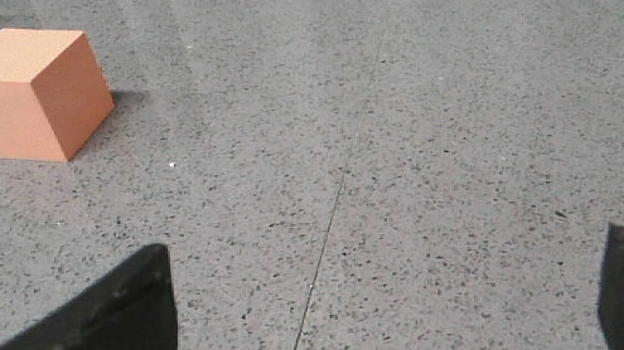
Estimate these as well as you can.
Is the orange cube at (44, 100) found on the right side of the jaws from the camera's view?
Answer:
no
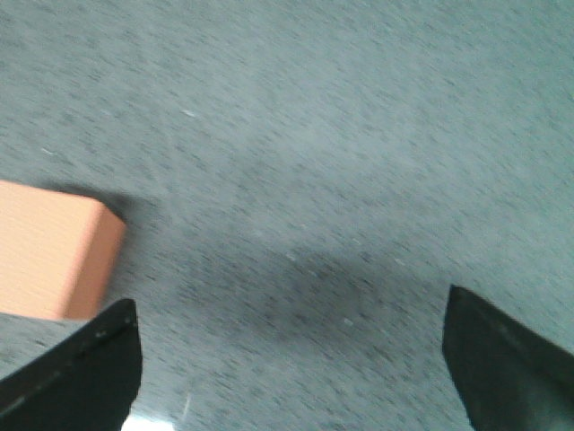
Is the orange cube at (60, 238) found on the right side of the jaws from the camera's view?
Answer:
no
